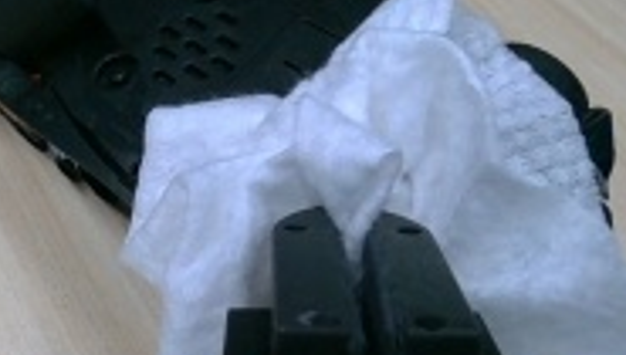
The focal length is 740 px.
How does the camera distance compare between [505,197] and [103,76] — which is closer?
[505,197]

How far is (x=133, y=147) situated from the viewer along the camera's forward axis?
139 millimetres

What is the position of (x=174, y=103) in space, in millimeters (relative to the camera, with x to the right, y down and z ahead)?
(-27, -14, 142)

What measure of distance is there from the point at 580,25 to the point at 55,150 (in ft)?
0.488

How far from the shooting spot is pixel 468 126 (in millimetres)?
99

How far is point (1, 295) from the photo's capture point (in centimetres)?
14.4

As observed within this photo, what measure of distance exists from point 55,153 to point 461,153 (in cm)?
9.5

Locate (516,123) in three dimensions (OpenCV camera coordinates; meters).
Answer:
(0.029, -0.008, 0.109)

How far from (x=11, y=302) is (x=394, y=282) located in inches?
3.82

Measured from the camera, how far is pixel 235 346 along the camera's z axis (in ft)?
0.247

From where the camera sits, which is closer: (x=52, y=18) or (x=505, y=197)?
(x=505, y=197)

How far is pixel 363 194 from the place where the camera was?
3.55 inches

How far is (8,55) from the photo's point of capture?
150 millimetres

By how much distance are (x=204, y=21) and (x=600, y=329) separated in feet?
0.318

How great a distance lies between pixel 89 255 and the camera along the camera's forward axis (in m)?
0.152

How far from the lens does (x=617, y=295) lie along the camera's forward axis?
97mm

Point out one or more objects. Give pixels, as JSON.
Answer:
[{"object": "white wipe", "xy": [400, 150]}]
